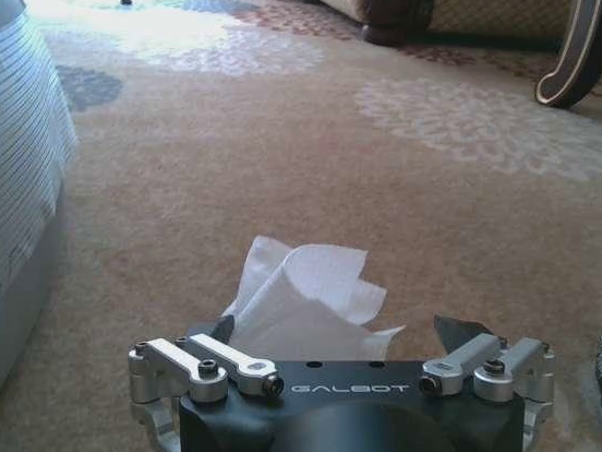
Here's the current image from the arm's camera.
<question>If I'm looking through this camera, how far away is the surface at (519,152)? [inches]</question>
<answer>Approx. 23.0 inches</answer>
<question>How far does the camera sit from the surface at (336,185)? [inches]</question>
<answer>Approx. 18.0 inches</answer>
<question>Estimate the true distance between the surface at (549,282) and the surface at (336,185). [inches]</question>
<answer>Approx. 8.7 inches</answer>
